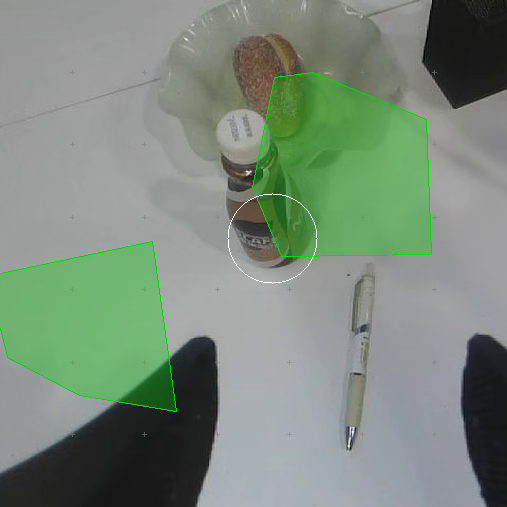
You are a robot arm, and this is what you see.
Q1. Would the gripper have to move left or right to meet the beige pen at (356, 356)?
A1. right

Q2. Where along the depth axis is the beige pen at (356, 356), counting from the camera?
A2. about 40.9 centimetres

